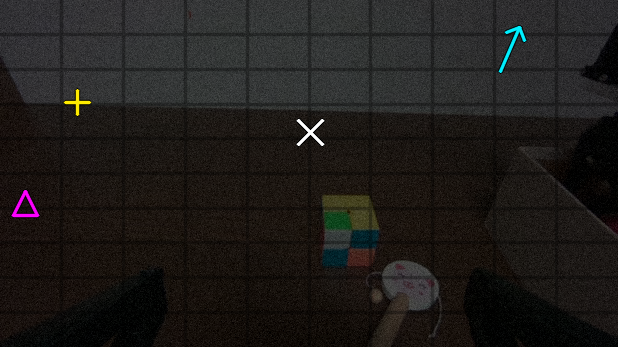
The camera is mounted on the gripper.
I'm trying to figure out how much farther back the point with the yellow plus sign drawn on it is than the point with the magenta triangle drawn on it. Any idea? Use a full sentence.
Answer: The range offset of the point with the yellow plus sign drawn on it beyond the point with the magenta triangle drawn on it is 24 centimeters.
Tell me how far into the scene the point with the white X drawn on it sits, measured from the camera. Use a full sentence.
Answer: The distance from the camera to the point with the white X drawn on it is 54 centimeters.
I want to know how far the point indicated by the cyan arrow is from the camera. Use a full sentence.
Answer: Relative to the camera, the point indicated by the cyan arrow sits at a depth of 53 centimeters.
